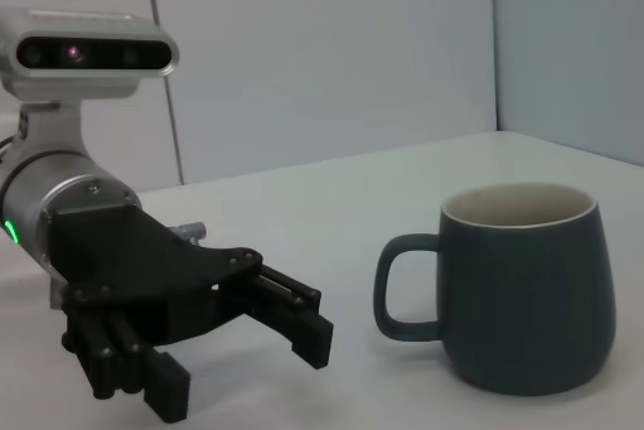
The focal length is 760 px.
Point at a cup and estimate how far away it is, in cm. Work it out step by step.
Location: (524, 325)
Edges: (373, 302), (612, 282)
Apparent span = √((612 - 373)² + (302 - 282)²) = 240 px
Real span ≈ 12.5 cm
Distance = focal length × real span / apparent span = 760 × 12.5 / 240 = 39.6 cm
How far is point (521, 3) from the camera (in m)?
0.896
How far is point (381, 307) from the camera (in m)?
0.410
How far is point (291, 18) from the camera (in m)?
0.839
